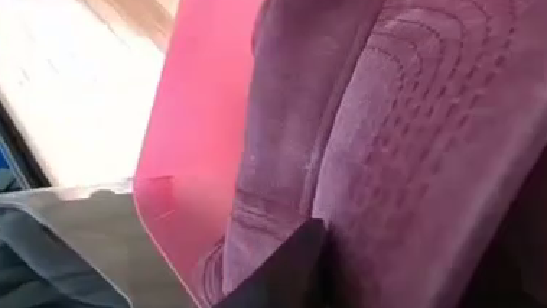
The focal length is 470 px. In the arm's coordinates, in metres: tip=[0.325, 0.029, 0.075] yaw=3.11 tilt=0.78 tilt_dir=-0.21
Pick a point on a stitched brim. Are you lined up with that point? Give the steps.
Stitched brim: at (355, 230)
Going straight down, the gripper lands at: (512, 175)
Gap right in the image ≈ 0.010 m, ignoring height (the point only appears left of the landing spot because of the viewpoint)
Gap up in the image ≈ 0.009 m, ignoring height (the point only appears below the landing spot because of the viewpoint)
Image right, in the arm's axes = (cos(yaw), sin(yaw)) = (cos(3.11), sin(3.11)) = (-1.000, 0.032)
Image up, in the arm's axes = (-sin(yaw), cos(yaw)) = (-0.032, -1.000)
Move = gap right × image right + gap up × image up = 0.010 × (-1.000, 0.032) + 0.009 × (-0.032, -1.000) = (-0.010, -0.009) m
New position = tip + move = (0.325, 0.029) + (-0.010, -0.009) = (0.315, 0.020) m
Length of the move = √((-0.010)² + (-0.009)²) = 0.013 m
Lined up (within 0.02 m)? 0.013 < 0.02, so yes
